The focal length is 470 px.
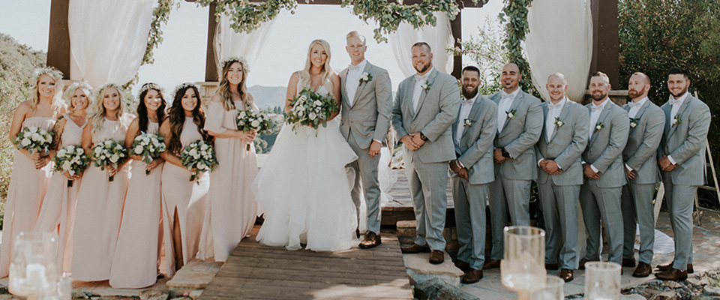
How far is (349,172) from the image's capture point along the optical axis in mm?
4508

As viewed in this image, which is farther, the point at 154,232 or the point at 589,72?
the point at 589,72

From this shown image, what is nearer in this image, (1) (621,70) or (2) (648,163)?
(2) (648,163)

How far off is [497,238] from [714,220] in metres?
5.13

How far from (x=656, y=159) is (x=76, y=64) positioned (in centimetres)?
651

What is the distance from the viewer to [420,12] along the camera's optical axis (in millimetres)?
5332

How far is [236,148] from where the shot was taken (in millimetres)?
4449

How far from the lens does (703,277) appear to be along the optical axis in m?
4.52

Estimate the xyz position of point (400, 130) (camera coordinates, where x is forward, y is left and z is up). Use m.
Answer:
(4.52, -0.39, 0.18)

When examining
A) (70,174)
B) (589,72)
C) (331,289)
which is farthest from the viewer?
(589,72)

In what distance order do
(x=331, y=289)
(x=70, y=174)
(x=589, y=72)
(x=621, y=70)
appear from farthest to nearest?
(x=621, y=70) > (x=589, y=72) > (x=70, y=174) > (x=331, y=289)

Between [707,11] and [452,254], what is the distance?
6750mm

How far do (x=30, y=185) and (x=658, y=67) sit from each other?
958 cm

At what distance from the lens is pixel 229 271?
12.4 ft

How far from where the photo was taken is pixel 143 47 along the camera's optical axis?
19.6ft

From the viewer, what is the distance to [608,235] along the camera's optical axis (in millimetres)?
4539

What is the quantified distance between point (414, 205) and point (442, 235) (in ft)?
1.41

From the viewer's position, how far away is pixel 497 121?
4496 mm

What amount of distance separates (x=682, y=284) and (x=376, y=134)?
10.1 ft

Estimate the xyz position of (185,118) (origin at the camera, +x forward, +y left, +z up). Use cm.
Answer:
(454, 168, 30)

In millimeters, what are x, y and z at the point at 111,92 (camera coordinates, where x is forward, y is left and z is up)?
(4426, 2331, 538)

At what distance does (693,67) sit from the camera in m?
8.24

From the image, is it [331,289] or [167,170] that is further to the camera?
[167,170]
